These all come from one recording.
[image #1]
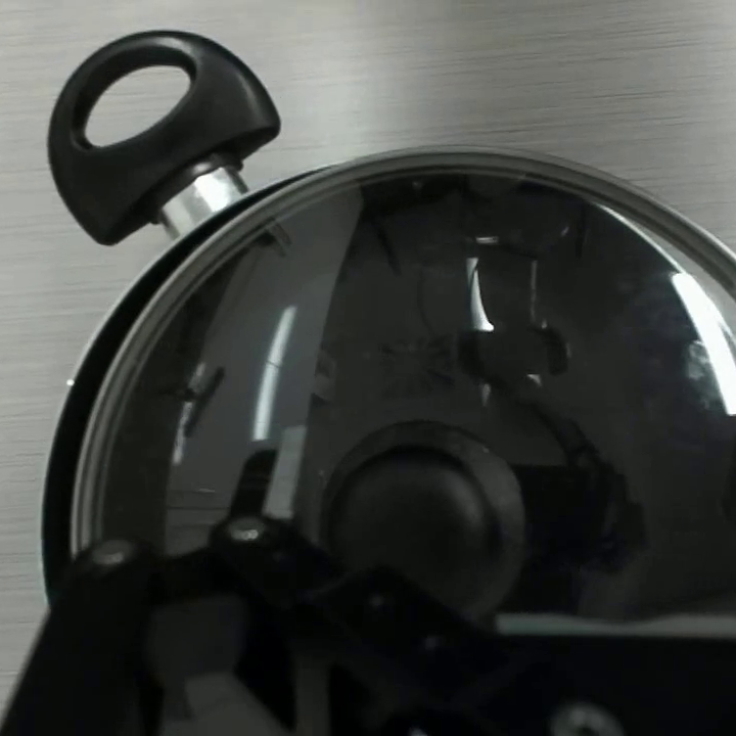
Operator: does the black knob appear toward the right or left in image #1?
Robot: left
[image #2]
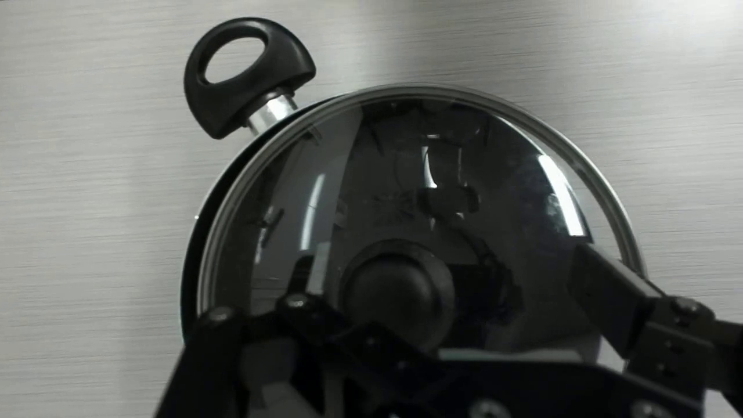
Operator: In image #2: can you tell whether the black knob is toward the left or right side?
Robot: left
